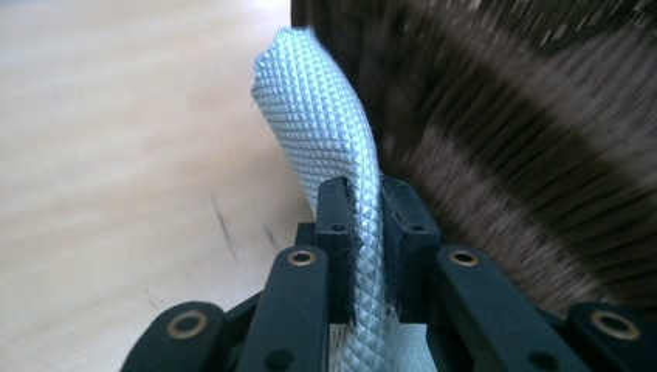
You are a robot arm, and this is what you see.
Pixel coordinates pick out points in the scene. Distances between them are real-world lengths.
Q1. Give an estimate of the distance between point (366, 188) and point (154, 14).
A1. 0.288 m.

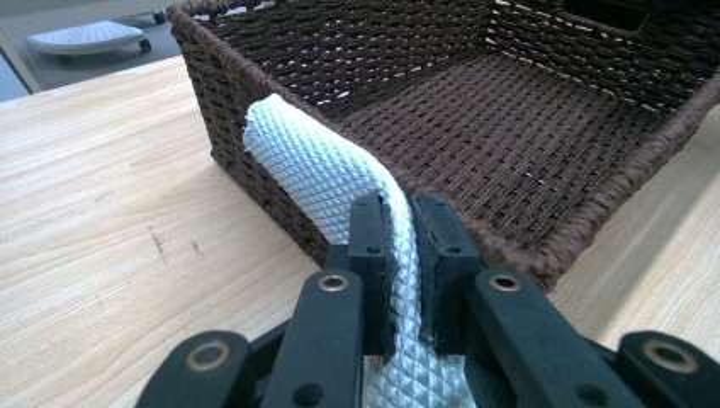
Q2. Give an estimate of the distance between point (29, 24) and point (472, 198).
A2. 1.480 m.

